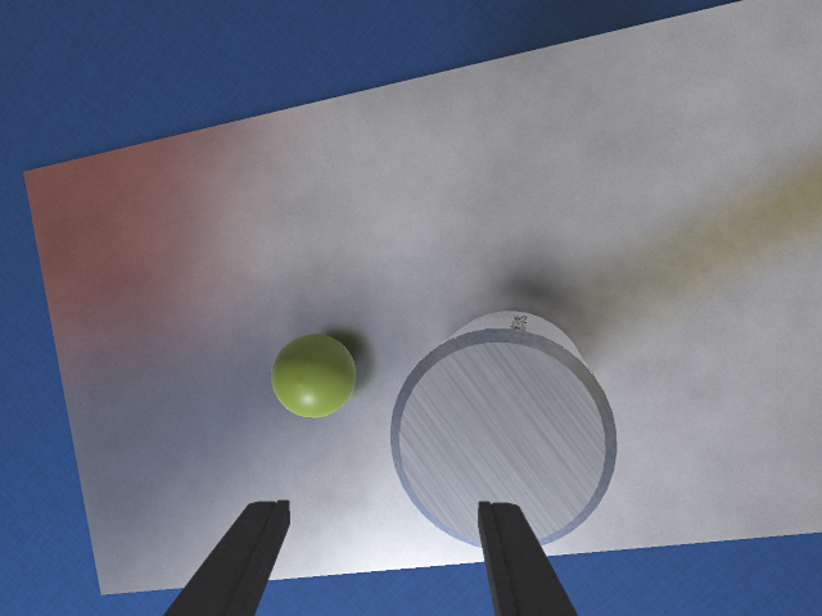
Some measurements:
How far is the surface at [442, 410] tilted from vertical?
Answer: 90°
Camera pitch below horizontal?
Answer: 79°
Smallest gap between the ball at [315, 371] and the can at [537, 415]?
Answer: 4cm
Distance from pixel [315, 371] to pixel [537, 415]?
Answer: 12cm
